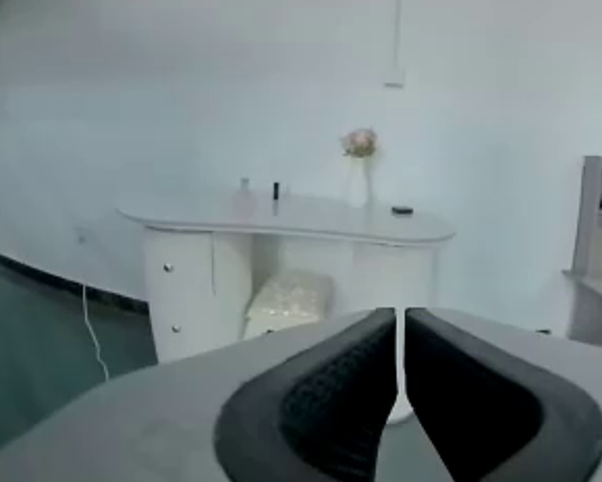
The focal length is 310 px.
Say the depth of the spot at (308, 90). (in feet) 4.3 feet
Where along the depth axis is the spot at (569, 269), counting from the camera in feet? 4.0 feet
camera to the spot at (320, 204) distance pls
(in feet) 4.1 feet
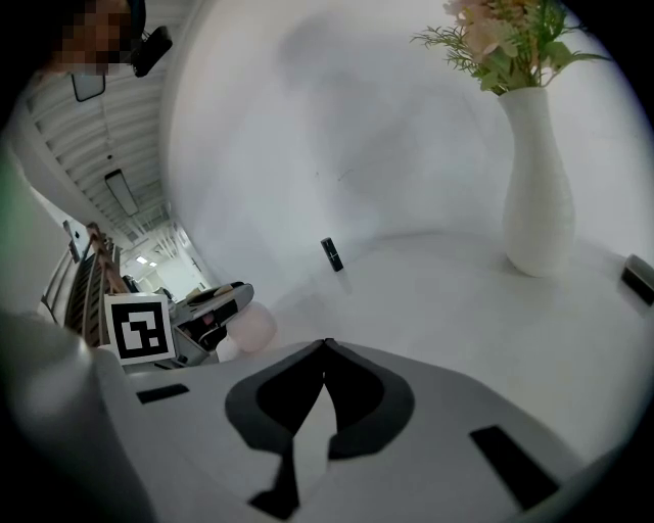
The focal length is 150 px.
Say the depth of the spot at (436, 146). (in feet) 0.7 feet
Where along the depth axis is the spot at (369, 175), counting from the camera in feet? 1.0 feet
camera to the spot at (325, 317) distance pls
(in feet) 0.7 feet
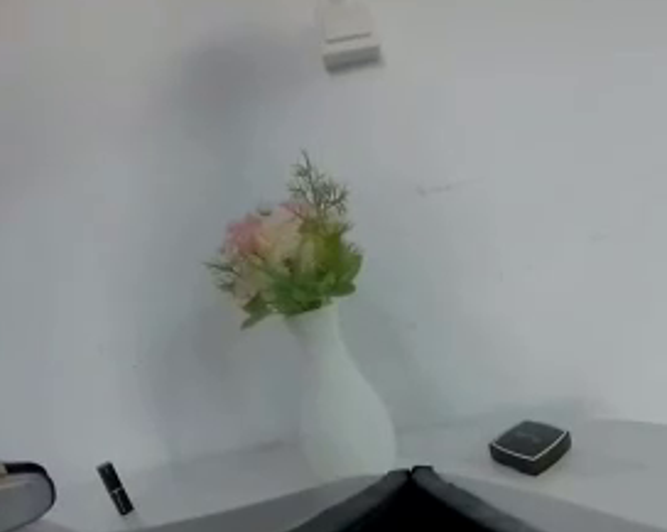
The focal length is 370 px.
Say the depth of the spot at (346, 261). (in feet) 1.2 feet
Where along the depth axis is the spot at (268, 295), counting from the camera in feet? 1.1 feet
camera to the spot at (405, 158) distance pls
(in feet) 1.7 feet
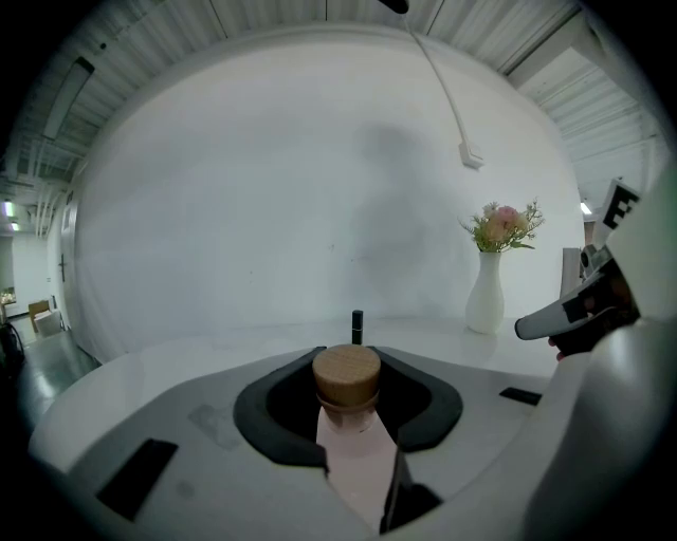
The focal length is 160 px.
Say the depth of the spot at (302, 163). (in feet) 1.3 feet
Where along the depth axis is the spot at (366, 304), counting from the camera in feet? 1.5 feet
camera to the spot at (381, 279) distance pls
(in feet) 1.5 feet
